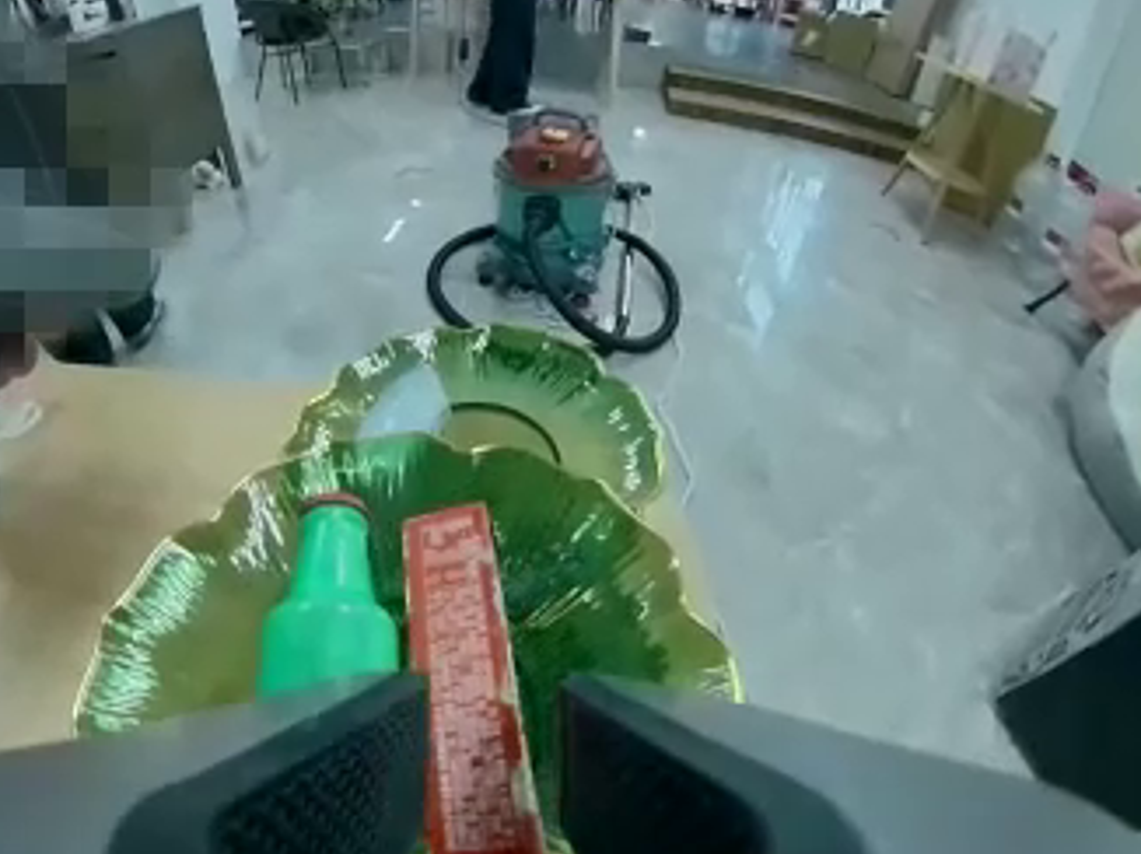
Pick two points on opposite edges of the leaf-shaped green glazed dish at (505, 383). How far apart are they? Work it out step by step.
Physical size: about 18.8 cm
Edge pixels: (338, 380), (660, 429)
Size in pixels = sqrt((660 - 338)^2 + (429 - 380)^2) = 326 px
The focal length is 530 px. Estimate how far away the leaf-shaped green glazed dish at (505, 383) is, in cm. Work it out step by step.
Distance = focal length * physical size / size in pixels = 530 * 18.8 / 326 = 30.6 cm
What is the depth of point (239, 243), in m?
1.704
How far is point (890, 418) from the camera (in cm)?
116.5
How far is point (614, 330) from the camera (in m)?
1.318
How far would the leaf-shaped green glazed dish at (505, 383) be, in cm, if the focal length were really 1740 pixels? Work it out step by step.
Distance = focal length * physical size / size in pixels = 1740 * 18.8 / 326 = 100.3 cm
